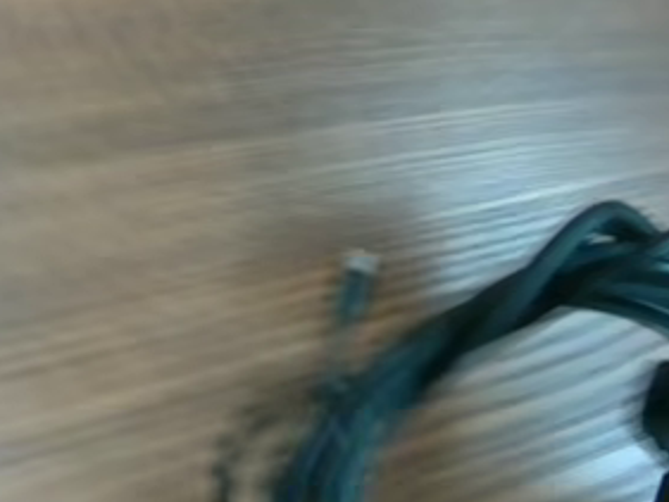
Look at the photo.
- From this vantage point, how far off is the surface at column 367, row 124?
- It's about 273 mm away.
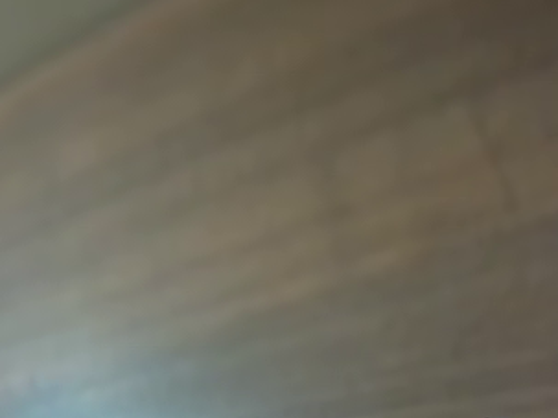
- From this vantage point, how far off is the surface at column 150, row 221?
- It's about 486 mm away.
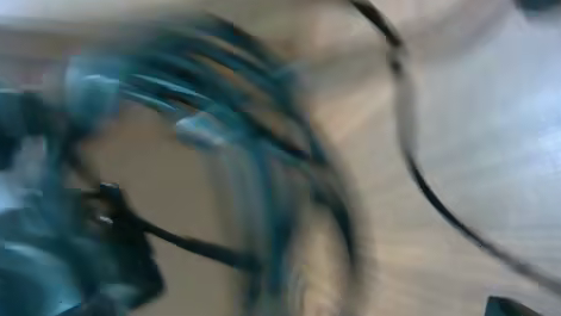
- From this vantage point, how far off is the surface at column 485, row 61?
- It's about 226 mm away.
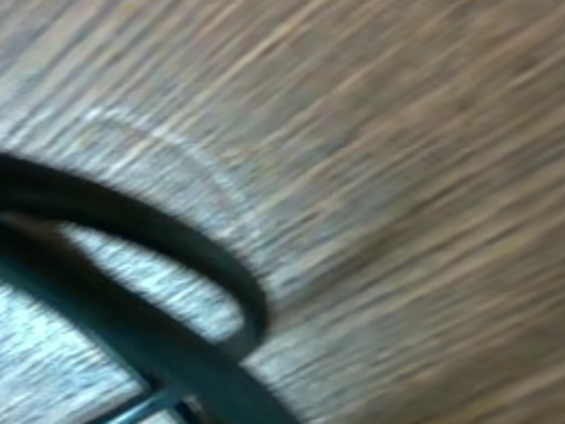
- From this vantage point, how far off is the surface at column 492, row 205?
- It's about 82 mm away.
